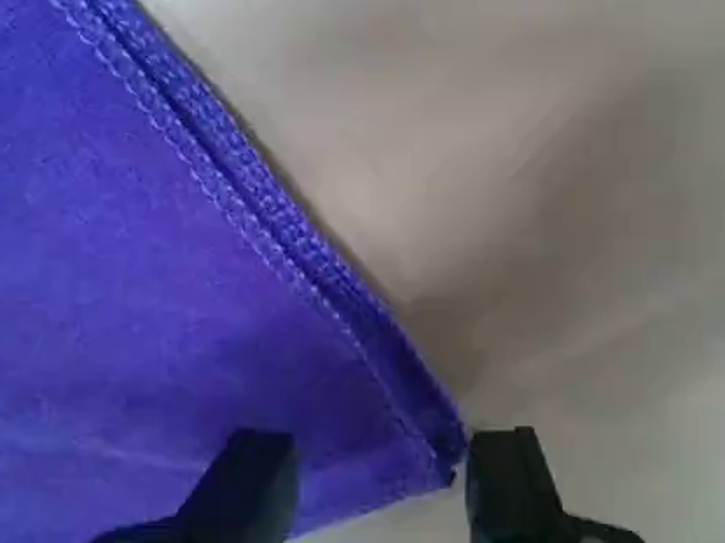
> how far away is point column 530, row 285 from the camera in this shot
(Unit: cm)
16
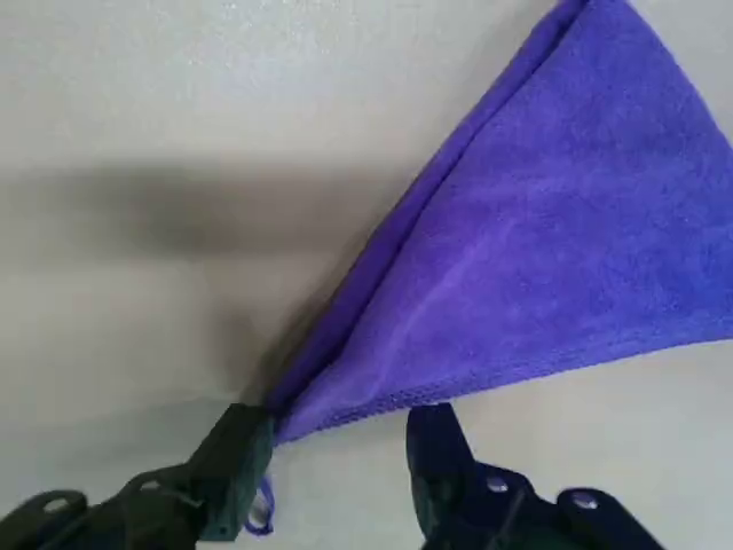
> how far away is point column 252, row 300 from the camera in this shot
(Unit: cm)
15
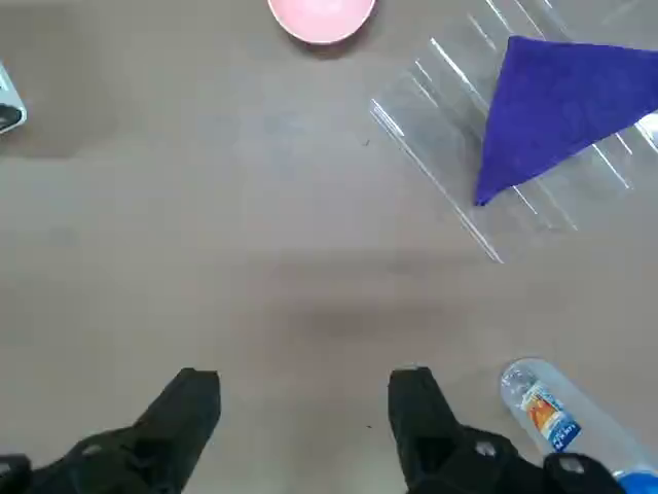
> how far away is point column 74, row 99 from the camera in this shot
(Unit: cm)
55
